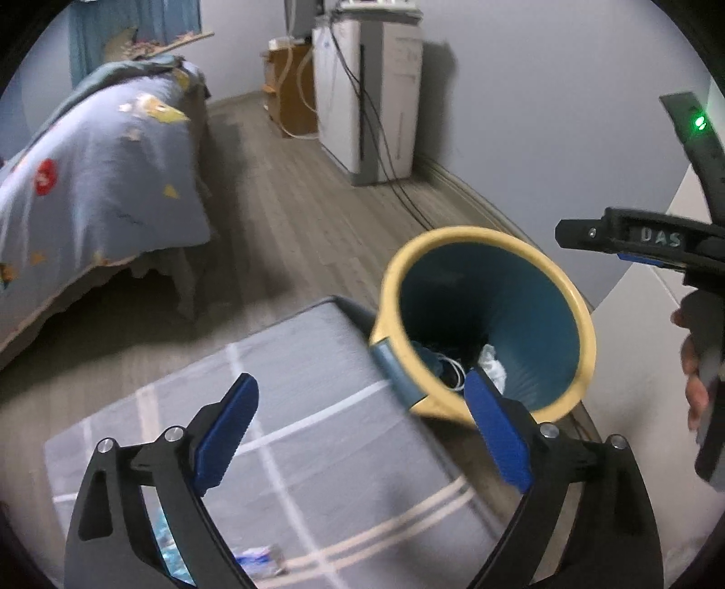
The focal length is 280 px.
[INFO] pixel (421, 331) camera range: 45cm
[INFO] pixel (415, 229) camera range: 76cm
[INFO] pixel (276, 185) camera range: 91cm
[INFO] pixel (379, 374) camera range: 26cm
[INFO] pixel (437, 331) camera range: 47cm
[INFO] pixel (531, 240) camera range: 63cm
